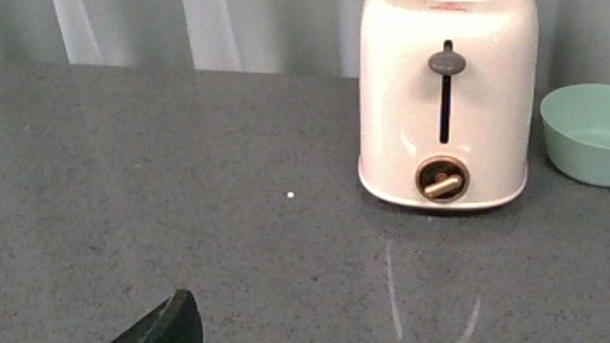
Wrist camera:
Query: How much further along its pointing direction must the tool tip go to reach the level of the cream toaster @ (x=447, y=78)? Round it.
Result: 36cm
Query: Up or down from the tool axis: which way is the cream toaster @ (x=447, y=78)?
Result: down
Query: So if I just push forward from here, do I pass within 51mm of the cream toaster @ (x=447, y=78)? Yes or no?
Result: no
